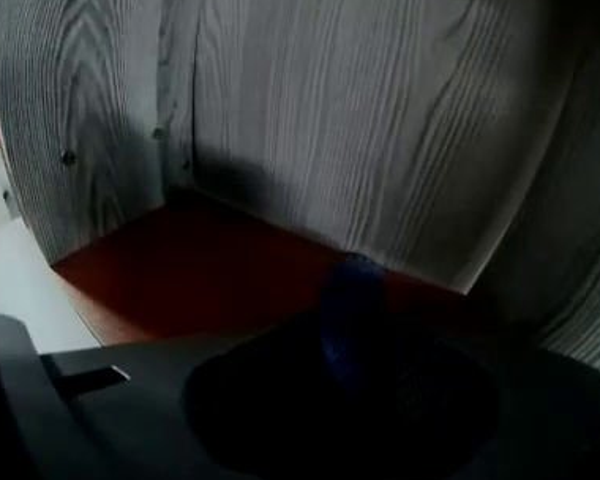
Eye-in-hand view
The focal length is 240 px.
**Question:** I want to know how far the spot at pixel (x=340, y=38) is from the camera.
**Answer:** The spot at pixel (x=340, y=38) is at a depth of 100 millimeters.

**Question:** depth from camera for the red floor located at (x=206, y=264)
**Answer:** From the look of it, the red floor located at (x=206, y=264) is 153 millimeters from the camera.

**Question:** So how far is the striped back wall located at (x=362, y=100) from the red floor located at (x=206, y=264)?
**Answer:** Taking depth into account, the striped back wall located at (x=362, y=100) and the red floor located at (x=206, y=264) are 138 millimeters apart.

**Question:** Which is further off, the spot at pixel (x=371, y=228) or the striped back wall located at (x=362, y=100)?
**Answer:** Ranking the spot at pixel (x=371, y=228) and the striped back wall located at (x=362, y=100) by depth, the farther comes out as the spot at pixel (x=371, y=228).

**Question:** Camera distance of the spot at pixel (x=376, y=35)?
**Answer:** Looking through the camera, the spot at pixel (x=376, y=35) is about 91 millimeters away.

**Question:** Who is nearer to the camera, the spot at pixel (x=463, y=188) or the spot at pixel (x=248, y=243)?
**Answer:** Between the spot at pixel (x=463, y=188) and the spot at pixel (x=248, y=243), the lens is nearest to the spot at pixel (x=463, y=188).

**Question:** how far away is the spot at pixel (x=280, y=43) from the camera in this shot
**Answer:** The spot at pixel (x=280, y=43) has a depth from the camera of 116 millimeters.

